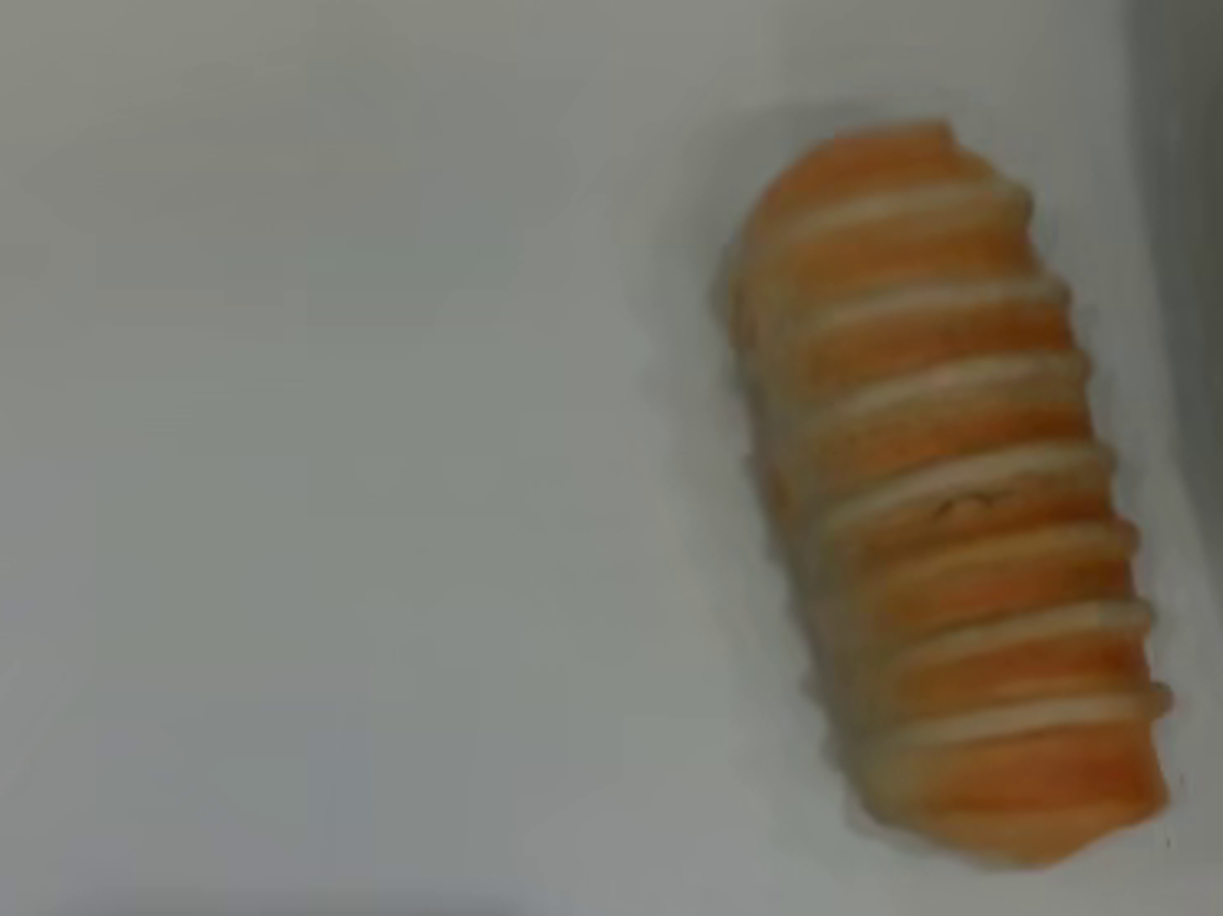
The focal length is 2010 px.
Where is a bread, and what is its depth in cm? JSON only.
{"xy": [947, 489], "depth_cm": 34.2}
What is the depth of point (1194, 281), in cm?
39.8
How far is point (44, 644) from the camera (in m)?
0.365
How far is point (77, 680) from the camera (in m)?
0.364
